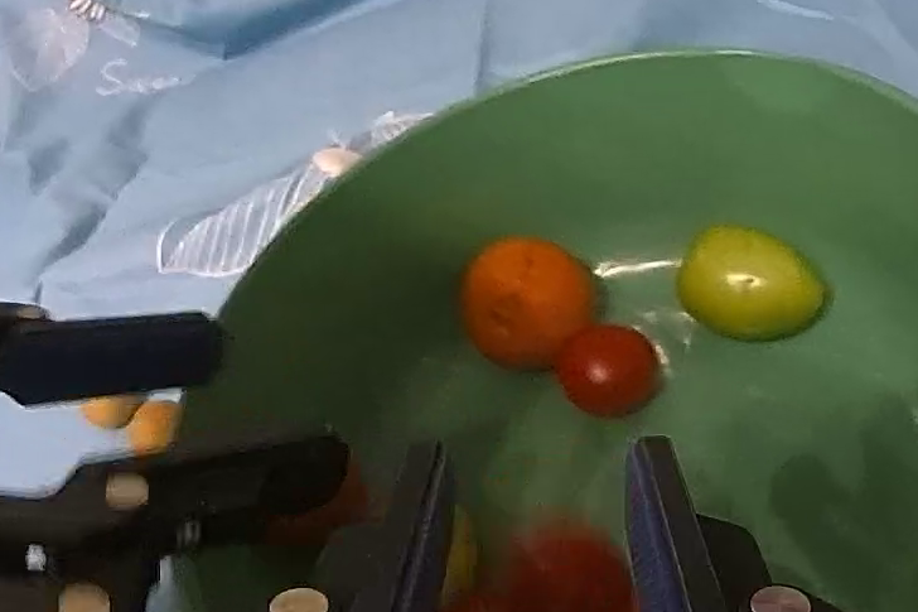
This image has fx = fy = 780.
1. Sweeping your eyes across from the left edge, would the red tomato at pixel (609, 371) be seen after or before the midpoint?
after
2. For the longest reach from an image edge to the green fruit at pixel (742, 279), should the arm enter from the left or right edge?
left
